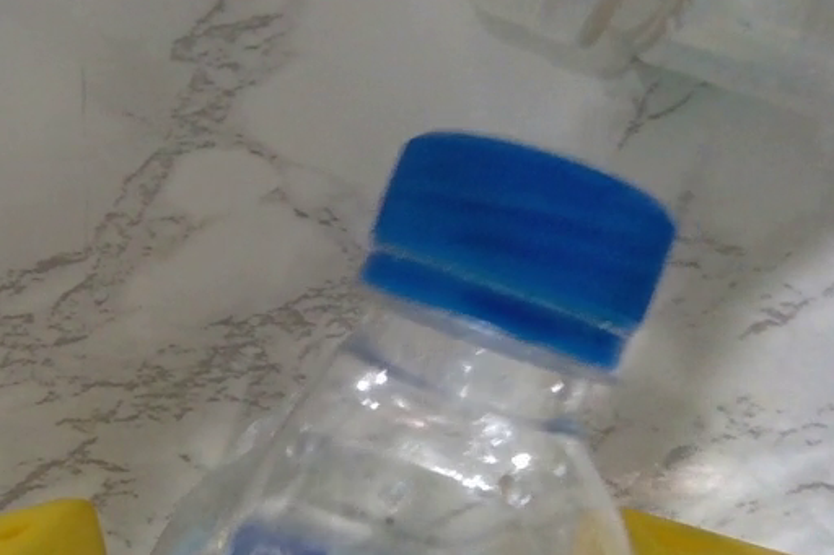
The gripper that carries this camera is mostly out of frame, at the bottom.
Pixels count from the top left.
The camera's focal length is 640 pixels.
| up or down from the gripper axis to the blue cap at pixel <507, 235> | Up. |
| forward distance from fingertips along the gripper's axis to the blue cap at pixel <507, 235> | 1.7cm. |
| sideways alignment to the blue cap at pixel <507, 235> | Right by 2.4cm. |
